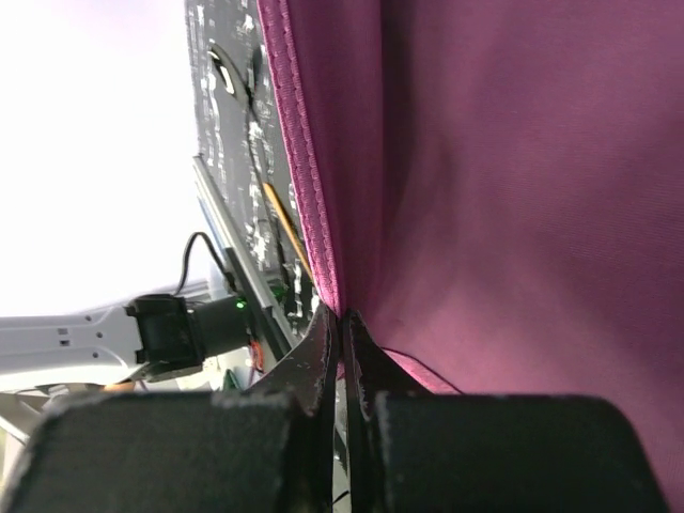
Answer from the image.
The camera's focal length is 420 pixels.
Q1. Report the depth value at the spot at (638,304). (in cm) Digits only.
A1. 9.9

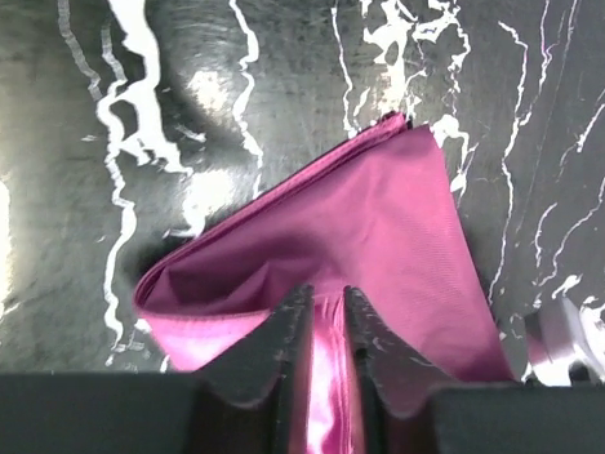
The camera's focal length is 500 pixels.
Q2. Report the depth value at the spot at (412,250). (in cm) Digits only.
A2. 25.5

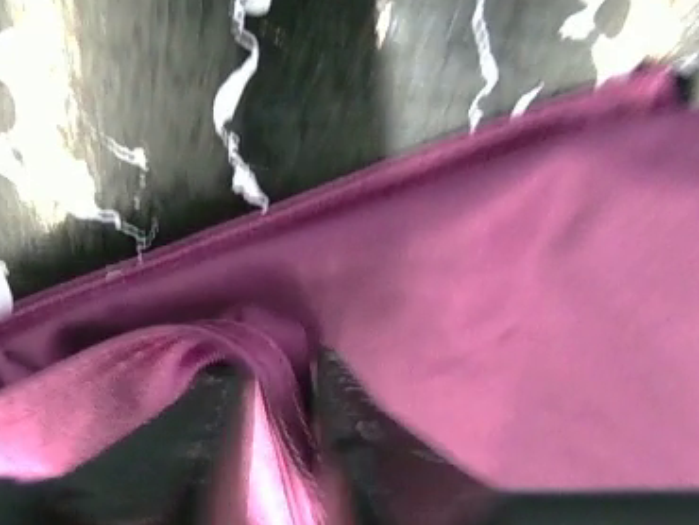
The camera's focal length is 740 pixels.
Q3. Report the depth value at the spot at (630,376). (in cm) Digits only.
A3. 16.3

